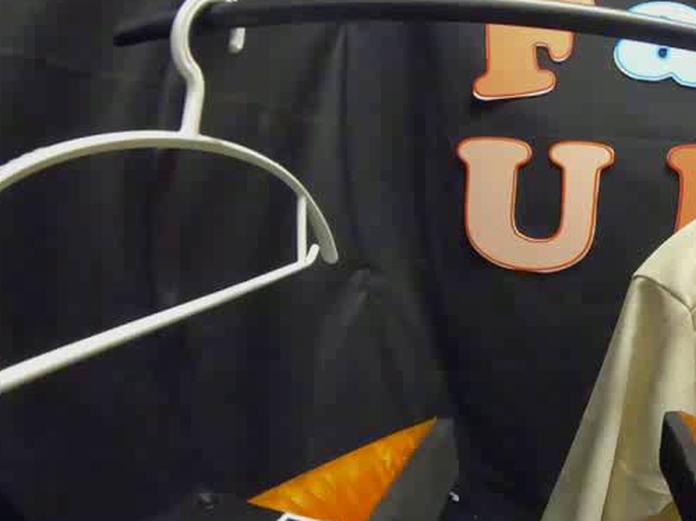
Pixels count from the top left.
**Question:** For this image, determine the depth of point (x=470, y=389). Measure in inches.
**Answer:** 42.0 in

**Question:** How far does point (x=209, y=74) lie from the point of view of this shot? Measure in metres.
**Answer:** 0.655 m

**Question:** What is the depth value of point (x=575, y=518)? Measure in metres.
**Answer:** 0.320 m

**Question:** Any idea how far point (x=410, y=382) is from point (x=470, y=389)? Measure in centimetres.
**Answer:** 16.3 cm

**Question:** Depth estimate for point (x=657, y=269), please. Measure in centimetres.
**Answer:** 26.9 cm

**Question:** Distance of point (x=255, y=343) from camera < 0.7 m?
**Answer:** No

